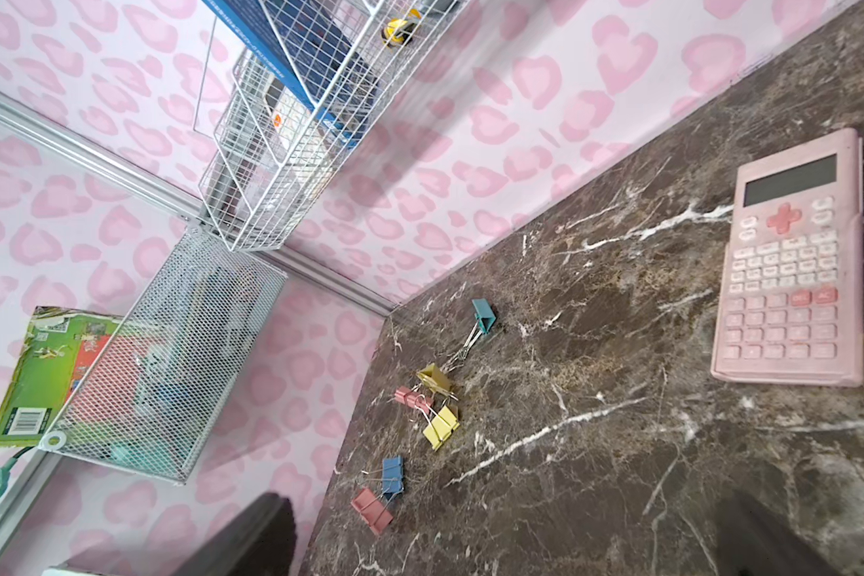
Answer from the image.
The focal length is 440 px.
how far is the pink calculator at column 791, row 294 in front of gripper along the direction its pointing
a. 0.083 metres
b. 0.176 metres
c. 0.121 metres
b. 0.176 metres
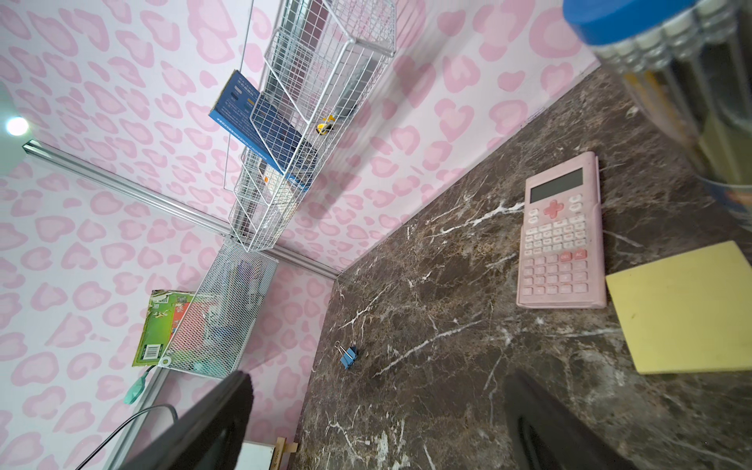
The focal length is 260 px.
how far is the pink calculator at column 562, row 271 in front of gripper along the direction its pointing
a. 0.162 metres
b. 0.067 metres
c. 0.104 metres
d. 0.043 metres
a. 0.162 metres
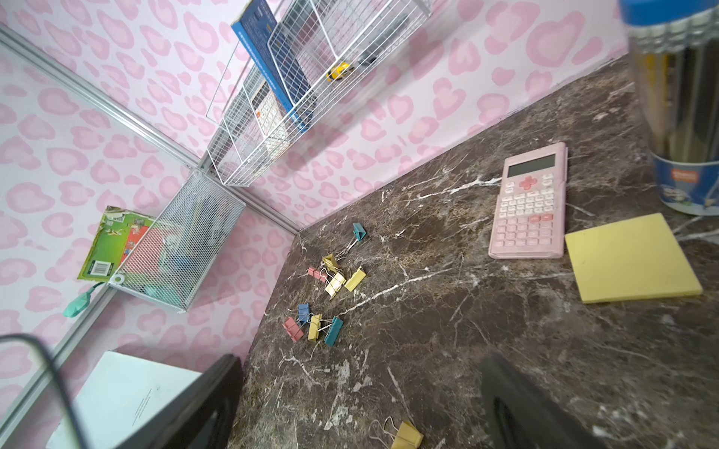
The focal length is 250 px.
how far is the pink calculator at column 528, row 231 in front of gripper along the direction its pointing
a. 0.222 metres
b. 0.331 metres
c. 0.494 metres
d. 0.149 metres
a. 0.222 metres
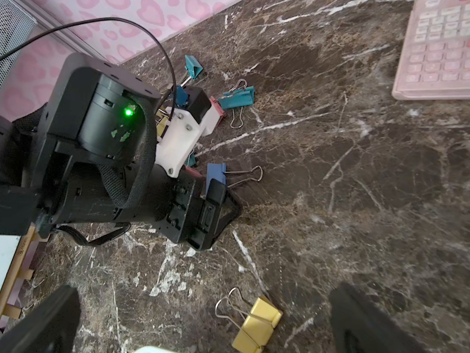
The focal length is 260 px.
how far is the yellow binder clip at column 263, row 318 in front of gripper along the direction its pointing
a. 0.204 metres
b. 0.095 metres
b. 0.095 metres
